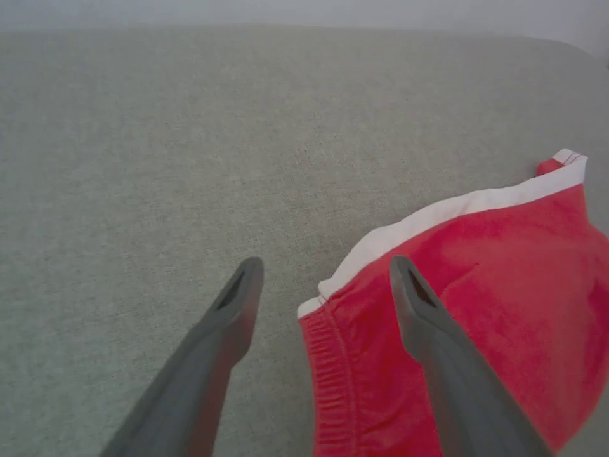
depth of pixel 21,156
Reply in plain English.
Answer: Measured from the camera, pixel 21,156 is 22.1 cm away.
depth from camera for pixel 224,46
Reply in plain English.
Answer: Pixel 224,46 sits 31.7 cm from the camera.
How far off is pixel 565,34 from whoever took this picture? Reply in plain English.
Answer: The depth of pixel 565,34 is 58.9 cm.
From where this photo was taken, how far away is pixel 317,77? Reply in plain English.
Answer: The depth of pixel 317,77 is 30.9 cm.
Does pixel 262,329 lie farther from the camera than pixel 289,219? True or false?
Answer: false
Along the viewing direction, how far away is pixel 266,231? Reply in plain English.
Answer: Relative to the camera, pixel 266,231 sits at a depth of 21.2 cm.
